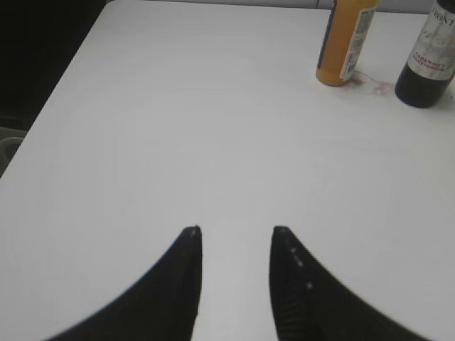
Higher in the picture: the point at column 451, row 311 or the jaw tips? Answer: In the picture, the jaw tips appear higher than the point at column 451, row 311.
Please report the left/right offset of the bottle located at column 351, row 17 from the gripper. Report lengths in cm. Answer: The left/right displacement of the bottle located at column 351, row 17 relative to the tool tip is 14.2 cm to the right.
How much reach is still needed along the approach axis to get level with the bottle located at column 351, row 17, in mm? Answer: Only counting the approach direction, the bottle located at column 351, row 17 is forward of the fingertip plane by 356 mm.
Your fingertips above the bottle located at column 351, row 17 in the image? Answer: No.
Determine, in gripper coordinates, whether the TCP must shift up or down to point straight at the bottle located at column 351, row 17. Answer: In the tool frame, pointing straight at the bottle located at column 351, row 17 requires the gripper to move up.
